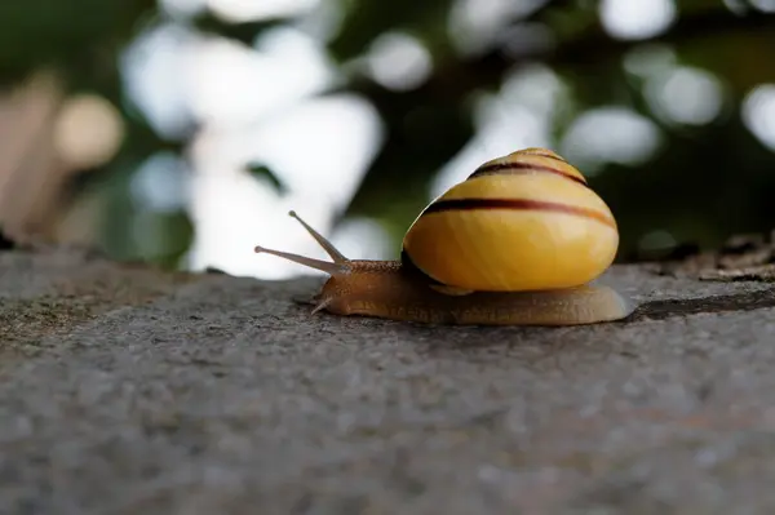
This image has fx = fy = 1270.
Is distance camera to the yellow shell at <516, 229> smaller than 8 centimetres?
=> no
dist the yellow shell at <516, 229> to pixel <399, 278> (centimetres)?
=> about 1.6 centimetres
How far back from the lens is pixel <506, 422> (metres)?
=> about 0.097 metres
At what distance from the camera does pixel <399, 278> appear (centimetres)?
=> about 13.6 centimetres
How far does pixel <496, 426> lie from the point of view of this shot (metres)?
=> about 0.096 metres
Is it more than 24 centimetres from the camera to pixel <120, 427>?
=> no
